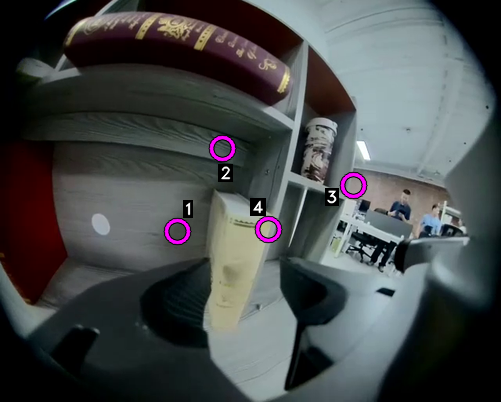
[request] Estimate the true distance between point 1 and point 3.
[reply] 5678 mm
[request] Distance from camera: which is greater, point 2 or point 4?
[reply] Point 2
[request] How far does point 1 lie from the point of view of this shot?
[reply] 225 mm
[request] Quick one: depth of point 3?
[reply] 3842 mm
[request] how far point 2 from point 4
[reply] 170 mm
